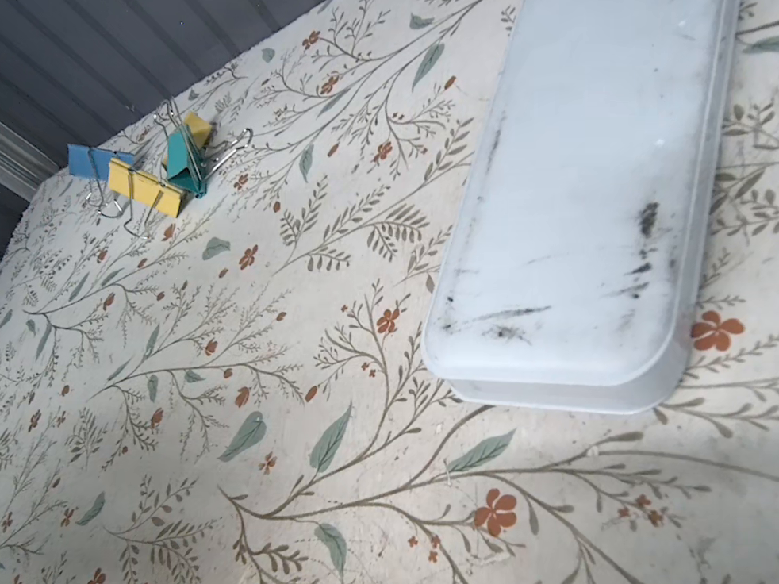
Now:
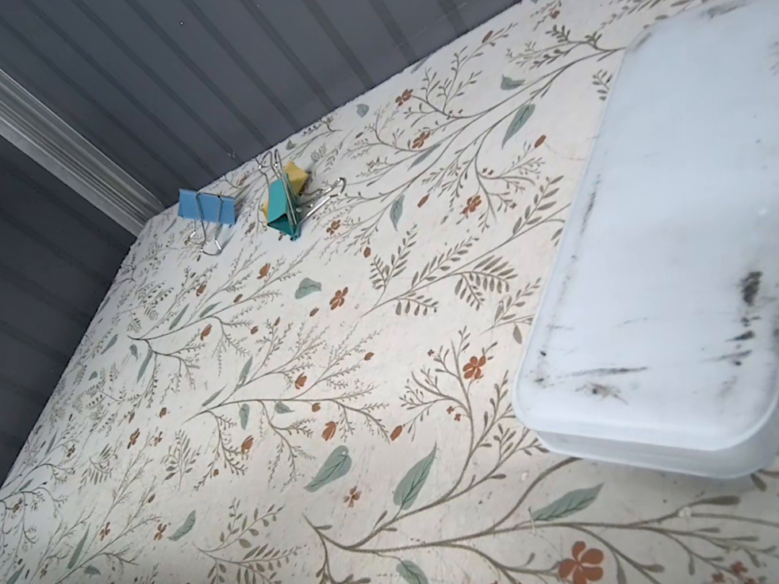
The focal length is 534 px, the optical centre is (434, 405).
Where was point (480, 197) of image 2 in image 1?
[391, 143]
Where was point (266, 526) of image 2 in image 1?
[179, 501]
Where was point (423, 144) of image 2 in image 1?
[332, 89]
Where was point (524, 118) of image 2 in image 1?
[434, 59]
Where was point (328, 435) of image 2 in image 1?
[241, 401]
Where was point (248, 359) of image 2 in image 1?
[155, 328]
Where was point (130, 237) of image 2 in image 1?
[22, 203]
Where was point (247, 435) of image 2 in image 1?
[156, 408]
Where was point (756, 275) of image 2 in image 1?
[653, 207]
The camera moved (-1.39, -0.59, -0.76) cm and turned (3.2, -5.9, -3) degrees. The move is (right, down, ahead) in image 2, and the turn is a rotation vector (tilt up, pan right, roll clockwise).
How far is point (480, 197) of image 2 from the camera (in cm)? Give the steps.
Match in image 1: (391, 143)
Lens distortion: small, but non-square pixels can throw off triangulation
Depth by eye ≈ 32.2 cm
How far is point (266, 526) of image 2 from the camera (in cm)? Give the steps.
Match in image 1: (179, 501)
Lens distortion: small, but non-square pixels can throw off triangulation
Depth by eye ≈ 30.5 cm
